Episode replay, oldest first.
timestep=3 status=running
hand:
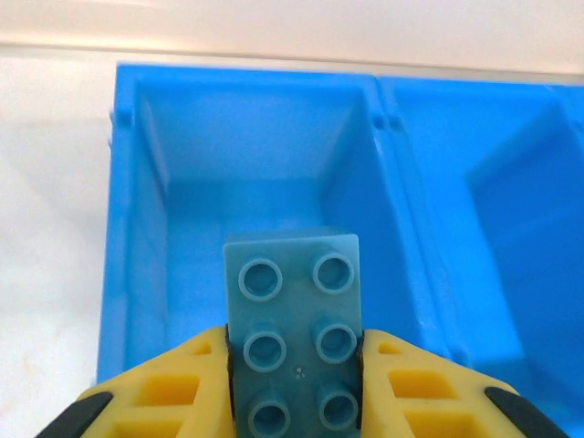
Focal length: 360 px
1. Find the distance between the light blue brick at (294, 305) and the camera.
3.2 inches
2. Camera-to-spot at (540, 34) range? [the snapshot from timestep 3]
16.0 inches
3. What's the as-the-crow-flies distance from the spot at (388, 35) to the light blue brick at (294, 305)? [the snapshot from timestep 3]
15.1 inches
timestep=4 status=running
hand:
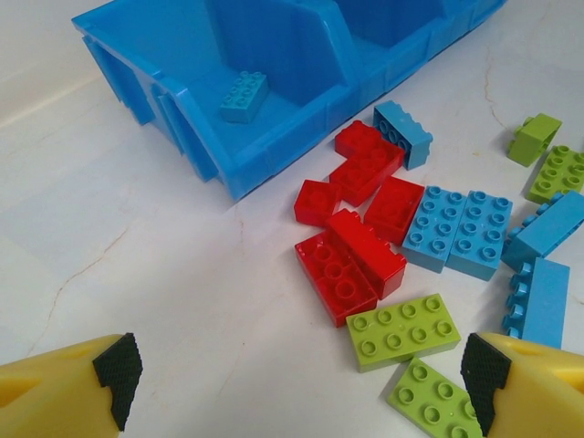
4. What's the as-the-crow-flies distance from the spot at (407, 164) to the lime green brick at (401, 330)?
6.2 inches
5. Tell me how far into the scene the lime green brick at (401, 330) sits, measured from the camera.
8.7 inches
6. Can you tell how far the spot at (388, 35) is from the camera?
17.1 inches
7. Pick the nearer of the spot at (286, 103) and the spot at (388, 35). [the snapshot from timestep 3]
the spot at (286, 103)
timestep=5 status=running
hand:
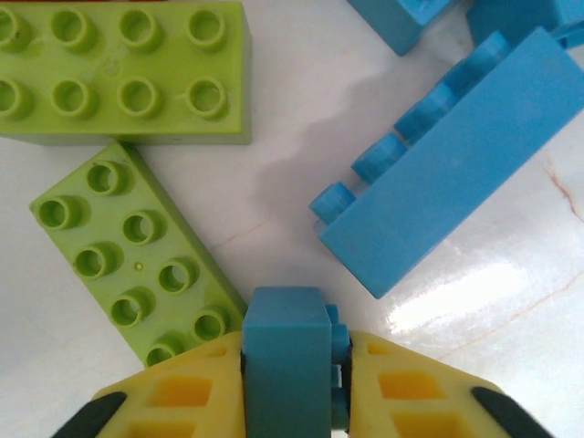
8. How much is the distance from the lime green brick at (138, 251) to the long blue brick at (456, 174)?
3.2 inches
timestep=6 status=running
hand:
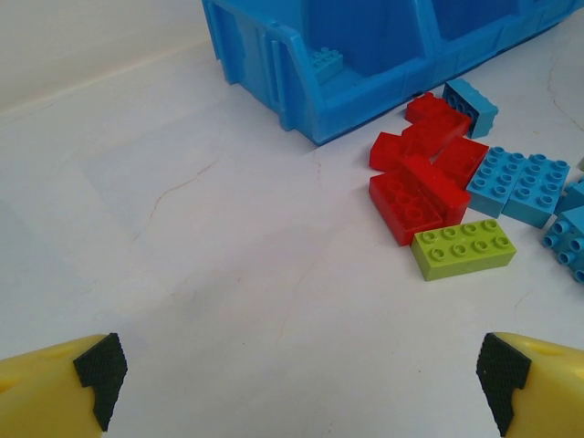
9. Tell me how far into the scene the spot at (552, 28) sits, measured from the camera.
19.5 inches
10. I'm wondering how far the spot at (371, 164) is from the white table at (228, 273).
6.5 inches
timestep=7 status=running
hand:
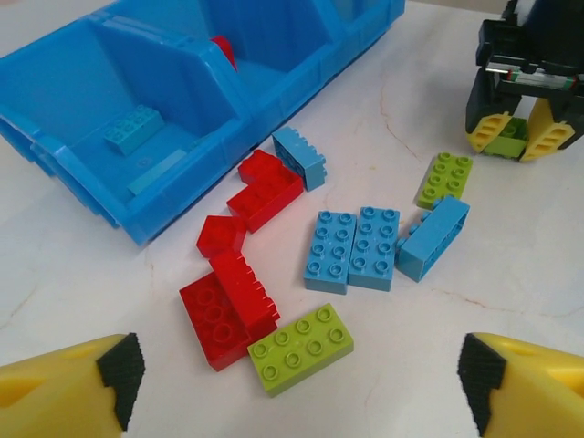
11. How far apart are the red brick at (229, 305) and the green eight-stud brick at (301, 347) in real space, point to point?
2.4 inches
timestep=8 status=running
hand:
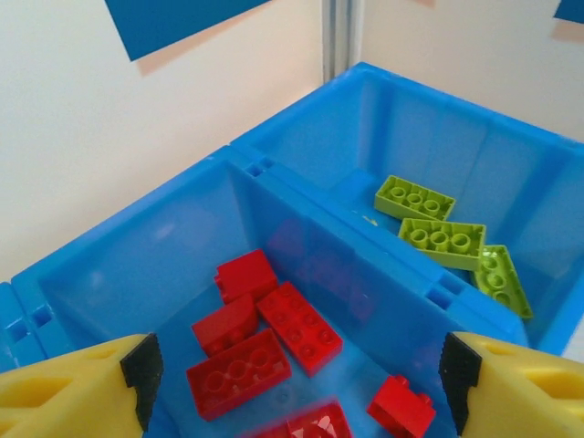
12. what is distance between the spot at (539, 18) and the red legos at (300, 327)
13.7 inches
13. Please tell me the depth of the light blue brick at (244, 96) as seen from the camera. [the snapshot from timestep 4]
15.3 inches
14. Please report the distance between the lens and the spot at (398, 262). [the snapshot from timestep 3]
7.4 inches
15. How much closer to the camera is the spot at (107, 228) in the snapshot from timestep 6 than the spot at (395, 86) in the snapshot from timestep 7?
3.9 inches
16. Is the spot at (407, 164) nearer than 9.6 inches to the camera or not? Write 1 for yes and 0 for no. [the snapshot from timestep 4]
0
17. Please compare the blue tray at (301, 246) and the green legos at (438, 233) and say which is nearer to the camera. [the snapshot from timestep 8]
the blue tray
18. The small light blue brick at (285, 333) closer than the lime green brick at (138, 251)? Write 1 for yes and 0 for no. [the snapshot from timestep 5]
1
